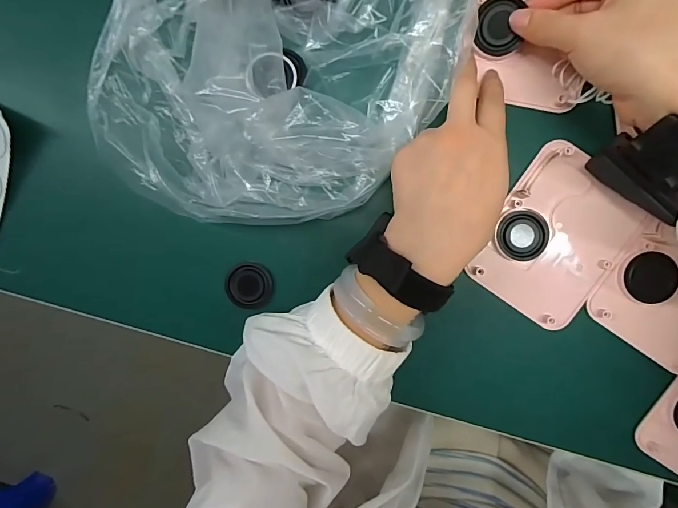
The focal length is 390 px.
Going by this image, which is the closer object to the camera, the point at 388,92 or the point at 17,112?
the point at 388,92

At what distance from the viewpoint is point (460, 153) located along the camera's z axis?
0.23 m

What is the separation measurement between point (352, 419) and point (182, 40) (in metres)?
0.29

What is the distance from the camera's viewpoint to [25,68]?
0.39m

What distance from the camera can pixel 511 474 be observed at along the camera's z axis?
38.4cm

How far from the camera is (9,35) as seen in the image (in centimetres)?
40.2

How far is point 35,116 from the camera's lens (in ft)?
1.12

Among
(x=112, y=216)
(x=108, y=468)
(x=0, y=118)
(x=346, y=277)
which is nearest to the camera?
(x=346, y=277)

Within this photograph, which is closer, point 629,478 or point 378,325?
point 378,325

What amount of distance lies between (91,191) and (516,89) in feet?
1.40

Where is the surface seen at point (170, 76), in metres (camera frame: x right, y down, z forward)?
(-0.120, -0.128, 0.285)

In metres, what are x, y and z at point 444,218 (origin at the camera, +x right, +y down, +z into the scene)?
(0.063, -0.021, 0.229)

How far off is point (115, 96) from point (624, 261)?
1.316ft

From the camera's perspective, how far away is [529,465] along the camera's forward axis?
15.55 inches

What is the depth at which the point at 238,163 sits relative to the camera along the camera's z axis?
0.859 feet

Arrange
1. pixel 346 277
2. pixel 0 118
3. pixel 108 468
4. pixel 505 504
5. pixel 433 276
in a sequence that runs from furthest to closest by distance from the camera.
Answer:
pixel 108 468, pixel 505 504, pixel 0 118, pixel 346 277, pixel 433 276

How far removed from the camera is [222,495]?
0.805 ft

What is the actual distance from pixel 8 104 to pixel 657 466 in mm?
611

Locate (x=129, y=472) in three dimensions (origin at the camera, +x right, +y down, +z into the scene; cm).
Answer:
(-81.5, 85.7, 156.2)

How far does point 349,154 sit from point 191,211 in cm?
12.3

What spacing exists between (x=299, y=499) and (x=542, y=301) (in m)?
0.23

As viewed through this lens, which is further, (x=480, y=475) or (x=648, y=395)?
(x=480, y=475)

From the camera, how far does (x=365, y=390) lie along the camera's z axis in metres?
0.26
